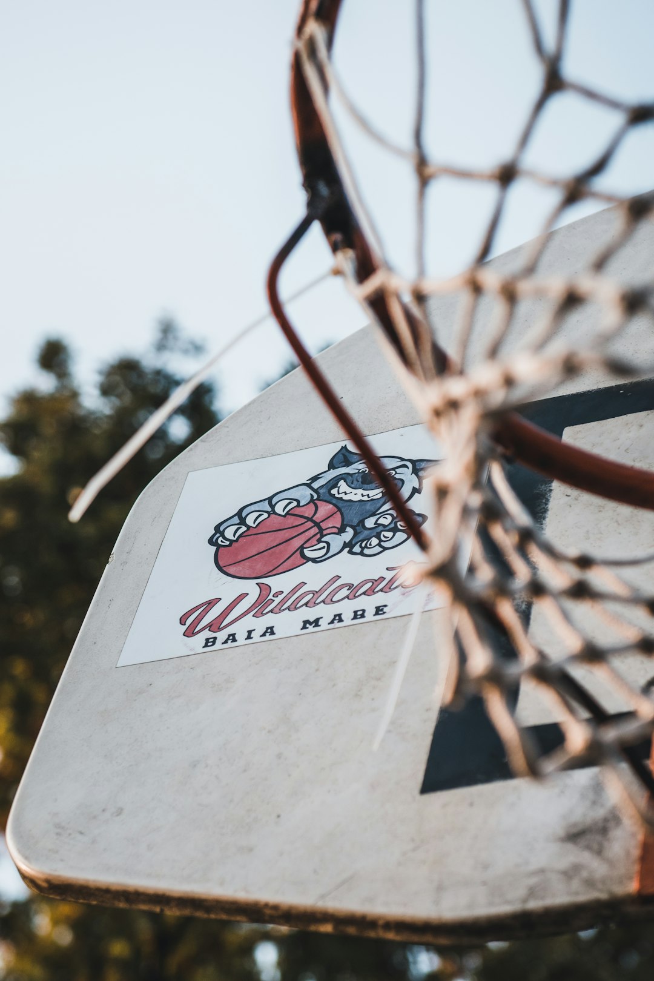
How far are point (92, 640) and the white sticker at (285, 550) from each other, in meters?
0.2 m
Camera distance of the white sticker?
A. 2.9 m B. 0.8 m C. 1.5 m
C
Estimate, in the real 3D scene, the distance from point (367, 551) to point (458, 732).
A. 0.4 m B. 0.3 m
B
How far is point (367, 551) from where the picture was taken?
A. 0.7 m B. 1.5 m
B
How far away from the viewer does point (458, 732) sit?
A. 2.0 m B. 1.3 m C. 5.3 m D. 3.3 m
B
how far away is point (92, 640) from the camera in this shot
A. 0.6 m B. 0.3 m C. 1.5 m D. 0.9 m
C
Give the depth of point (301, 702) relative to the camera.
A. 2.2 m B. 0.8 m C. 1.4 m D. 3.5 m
C
